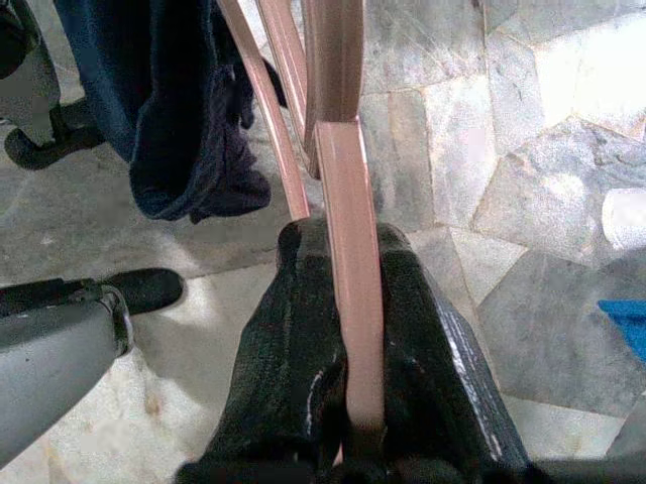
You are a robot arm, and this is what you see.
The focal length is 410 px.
1. Does the point at 486,291 lie farther from the camera than the point at 349,224? Reply YES or NO.
YES
2. Along the viewing direction, how far away is the point at 203,427? Answer in a sentence.
The camera is 0.684 metres from the point at 203,427.
3. Distance of the point at 616,433 from the lens? Answer in a sentence.
I'd estimate 0.915 metres.
4. Compare the depth of the point at 59,301 and the point at 635,104; which is closer to the camera? Tell me briefly.
The point at 59,301.
5. depth of the point at 21,364
Answer in a sentence.
I'd say 0.209 metres.
6. For the log: distance between the point at 349,224 and the point at 203,427? Answer in a sentence.
They're about 0.732 metres apart.
